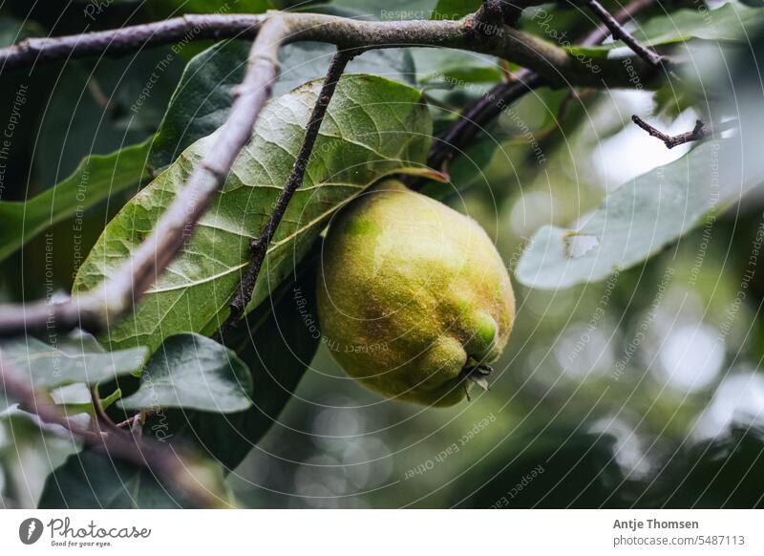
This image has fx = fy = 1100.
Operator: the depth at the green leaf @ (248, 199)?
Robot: 38.8 centimeters from the camera.
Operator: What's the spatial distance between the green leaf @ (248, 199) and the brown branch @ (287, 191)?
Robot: About 1.4 centimeters, straight-line.
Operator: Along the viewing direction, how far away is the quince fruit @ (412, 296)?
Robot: It's roughly 38.5 centimeters from the lens.
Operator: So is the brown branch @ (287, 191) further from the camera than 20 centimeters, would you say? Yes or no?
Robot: Yes.
